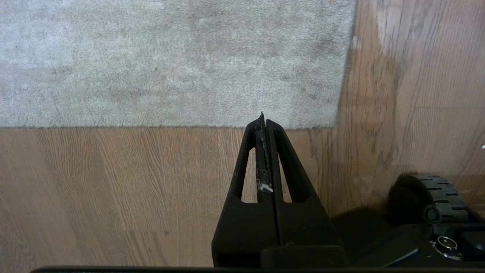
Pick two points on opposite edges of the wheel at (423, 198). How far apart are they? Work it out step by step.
Real size ~ 14.3 cm
Opposite edges: (388, 200), (461, 197)
Size in pixels = sqrt((461 - 388)**2 + (200 - 197)**2) = 73 px
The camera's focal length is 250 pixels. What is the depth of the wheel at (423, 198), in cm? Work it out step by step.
Distance from the camera = focal length * real size / size in pixels = 250 * 14.3 / 73 = 49.0 cm
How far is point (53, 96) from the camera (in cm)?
47.0
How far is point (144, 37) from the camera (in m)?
0.42
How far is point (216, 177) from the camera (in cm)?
54.1
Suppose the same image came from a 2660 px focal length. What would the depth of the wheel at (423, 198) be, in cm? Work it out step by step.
Distance from the camera = focal length * real size / size in pixels = 2660 * 14.3 / 73 = 521.1 cm
